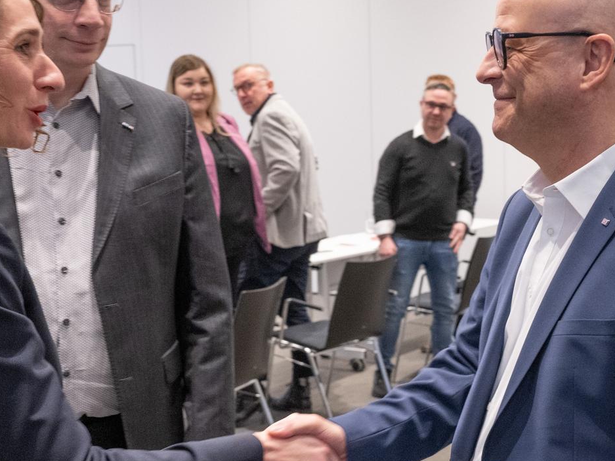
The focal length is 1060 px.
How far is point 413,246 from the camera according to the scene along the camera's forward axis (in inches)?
250

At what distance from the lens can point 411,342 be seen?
7.70 meters

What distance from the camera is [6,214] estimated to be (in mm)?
1871

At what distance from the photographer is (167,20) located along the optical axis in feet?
36.6

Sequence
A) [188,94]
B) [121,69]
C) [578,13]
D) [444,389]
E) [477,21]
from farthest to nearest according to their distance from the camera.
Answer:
1. [121,69]
2. [477,21]
3. [188,94]
4. [444,389]
5. [578,13]

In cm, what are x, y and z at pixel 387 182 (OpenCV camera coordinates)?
(48, -28, 634)

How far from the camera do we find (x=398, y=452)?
1751 millimetres

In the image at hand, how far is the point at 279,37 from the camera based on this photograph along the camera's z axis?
10468mm

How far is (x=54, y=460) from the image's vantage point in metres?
1.19

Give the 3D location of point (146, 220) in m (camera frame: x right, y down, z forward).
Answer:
(-0.29, -0.02, 1.94)

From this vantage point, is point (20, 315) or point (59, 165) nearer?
point (20, 315)

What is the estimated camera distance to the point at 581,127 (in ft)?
4.87

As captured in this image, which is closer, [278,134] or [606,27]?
[606,27]

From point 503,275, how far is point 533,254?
8 centimetres

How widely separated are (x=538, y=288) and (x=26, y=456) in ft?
2.40

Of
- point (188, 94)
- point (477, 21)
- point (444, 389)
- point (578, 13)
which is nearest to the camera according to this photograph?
point (578, 13)

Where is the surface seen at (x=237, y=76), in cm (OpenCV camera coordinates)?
(-41, -91, 631)

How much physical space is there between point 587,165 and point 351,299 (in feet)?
12.8

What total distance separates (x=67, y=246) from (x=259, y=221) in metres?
3.75

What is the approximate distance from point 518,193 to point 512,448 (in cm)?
46

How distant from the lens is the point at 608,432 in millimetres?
1338

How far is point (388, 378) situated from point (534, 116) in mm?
4834

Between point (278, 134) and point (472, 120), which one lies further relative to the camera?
point (472, 120)
